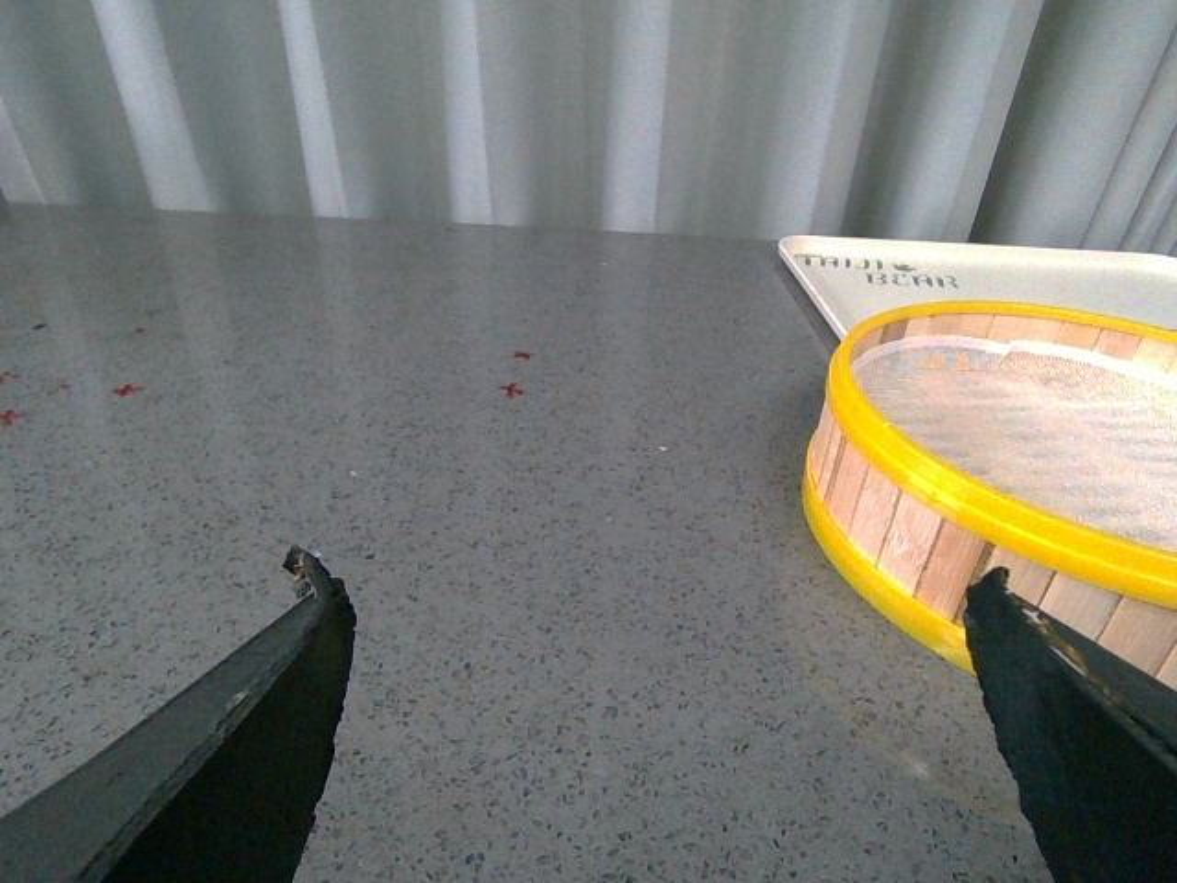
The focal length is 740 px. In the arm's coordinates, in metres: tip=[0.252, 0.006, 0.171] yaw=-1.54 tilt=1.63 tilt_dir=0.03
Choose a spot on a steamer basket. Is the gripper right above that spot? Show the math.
Steamer basket: at (905, 519)
Spot straight below the gripper: below the image
Error right in the image: about 0.102 m
Error up in the image: about 0.132 m
Image right, in the arm's axes = (cos(yaw), sin(yaw)) = (cos(-1.54), sin(-1.54)) = (0.031, -1.000)
Image up, in the arm's axes = (-sin(yaw), cos(yaw)) = (1.000, 0.031)
Move = error right * image right + error up * image up = 0.102 * (0.031, -1.000) + 0.132 * (1.000, 0.031) = (0.135, -0.098) m
Target = tip + move = (0.252, 0.006) + (0.135, -0.098) = (0.387, -0.092) m
Distance to move = sqrt(0.135^2 + (-0.098)^2) = 0.167 m
Lined up (within 0.02 m)? 0.167 >= 0.02, so no
